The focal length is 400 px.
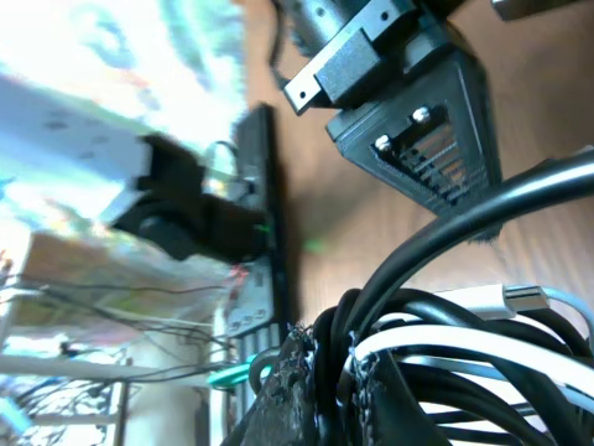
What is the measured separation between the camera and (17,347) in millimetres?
1424

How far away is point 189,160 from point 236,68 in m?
0.632

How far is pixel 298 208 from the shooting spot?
0.440 m

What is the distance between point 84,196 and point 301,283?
7.99 inches

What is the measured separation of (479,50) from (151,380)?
5.474 ft

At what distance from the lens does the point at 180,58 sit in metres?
0.901

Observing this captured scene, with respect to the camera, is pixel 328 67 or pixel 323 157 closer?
pixel 328 67

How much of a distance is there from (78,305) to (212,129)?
31.68 inches

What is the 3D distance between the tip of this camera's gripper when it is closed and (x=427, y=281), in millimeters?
225

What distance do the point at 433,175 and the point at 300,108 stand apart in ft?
0.216

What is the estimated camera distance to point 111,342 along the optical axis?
161.3 cm

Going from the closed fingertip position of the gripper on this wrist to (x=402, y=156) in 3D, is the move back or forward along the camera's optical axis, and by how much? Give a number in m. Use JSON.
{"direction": "forward", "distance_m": 0.084}

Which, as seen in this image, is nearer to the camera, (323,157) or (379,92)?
(379,92)

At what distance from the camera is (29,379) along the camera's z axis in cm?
133.3

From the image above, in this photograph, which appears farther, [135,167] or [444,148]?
[135,167]

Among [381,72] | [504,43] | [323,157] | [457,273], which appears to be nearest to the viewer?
[381,72]

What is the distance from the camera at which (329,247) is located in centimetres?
38.8

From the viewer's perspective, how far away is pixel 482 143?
0.527ft

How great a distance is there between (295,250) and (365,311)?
33.5 centimetres

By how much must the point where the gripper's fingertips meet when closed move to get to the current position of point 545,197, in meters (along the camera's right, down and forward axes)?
(0.030, -0.038, -0.039)

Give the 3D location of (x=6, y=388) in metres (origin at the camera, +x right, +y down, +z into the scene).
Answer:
(-0.854, 0.488, 1.240)

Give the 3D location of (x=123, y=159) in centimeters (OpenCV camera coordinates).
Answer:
(-13.7, -5.0, 32.6)

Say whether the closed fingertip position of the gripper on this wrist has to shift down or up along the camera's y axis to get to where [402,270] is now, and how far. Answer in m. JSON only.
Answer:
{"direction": "up", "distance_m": 0.025}

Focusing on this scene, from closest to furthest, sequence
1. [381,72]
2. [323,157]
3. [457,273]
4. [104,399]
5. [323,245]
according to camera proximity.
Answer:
1. [381,72]
2. [457,273]
3. [323,245]
4. [323,157]
5. [104,399]

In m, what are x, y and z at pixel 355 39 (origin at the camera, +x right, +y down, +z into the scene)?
(0.022, -0.069, 0.149)

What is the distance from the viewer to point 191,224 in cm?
36.0

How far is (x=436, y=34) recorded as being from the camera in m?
0.145
